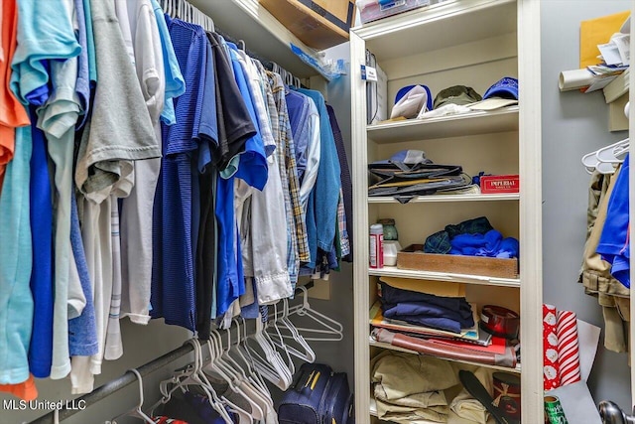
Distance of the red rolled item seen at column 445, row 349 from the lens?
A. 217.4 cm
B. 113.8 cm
B.
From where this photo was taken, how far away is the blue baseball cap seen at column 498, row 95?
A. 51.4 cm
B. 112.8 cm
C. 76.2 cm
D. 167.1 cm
B.
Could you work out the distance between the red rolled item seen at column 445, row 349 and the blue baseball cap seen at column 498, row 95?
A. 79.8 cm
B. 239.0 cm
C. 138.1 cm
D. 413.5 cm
A.
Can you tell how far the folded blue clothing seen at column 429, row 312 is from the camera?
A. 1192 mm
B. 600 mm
A.
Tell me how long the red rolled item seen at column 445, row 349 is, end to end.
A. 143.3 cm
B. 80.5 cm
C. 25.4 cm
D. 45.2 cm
D.
